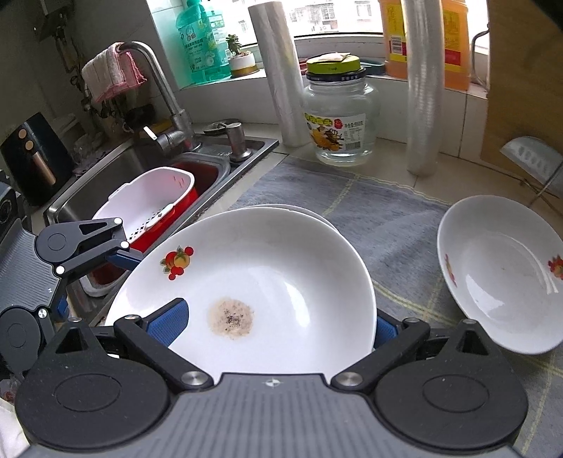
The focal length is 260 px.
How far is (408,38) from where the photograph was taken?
0.659ft

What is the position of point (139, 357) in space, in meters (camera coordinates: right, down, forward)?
(-0.041, 0.036, 0.068)

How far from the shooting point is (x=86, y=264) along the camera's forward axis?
17.2cm

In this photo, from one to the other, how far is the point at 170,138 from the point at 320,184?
347 millimetres

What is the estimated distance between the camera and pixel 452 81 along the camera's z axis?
0.849 feet

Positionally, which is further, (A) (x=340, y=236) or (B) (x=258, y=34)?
(B) (x=258, y=34)

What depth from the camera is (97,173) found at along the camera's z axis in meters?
0.704

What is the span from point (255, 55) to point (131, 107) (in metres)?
0.494

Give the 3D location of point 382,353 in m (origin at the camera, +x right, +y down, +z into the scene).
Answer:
(0.032, 0.033, 0.067)

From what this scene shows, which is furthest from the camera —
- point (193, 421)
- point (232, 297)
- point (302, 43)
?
point (302, 43)

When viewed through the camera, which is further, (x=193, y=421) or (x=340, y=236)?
(x=340, y=236)

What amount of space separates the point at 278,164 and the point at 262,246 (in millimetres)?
246

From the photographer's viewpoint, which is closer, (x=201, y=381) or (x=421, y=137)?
(x=201, y=381)

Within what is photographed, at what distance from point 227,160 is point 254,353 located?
394mm

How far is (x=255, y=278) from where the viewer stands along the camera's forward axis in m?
0.183

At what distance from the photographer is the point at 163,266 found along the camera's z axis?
0.612 ft

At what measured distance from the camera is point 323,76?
0.284 metres

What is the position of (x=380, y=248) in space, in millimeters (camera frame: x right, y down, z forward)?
(108, 7, 248)

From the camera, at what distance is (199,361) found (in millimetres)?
147

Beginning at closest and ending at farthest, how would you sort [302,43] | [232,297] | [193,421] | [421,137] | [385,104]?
[193,421] → [232,297] → [421,137] → [385,104] → [302,43]

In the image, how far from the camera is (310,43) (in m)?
0.443

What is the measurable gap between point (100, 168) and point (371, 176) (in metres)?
0.820

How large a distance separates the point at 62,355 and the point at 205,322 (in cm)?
12.0
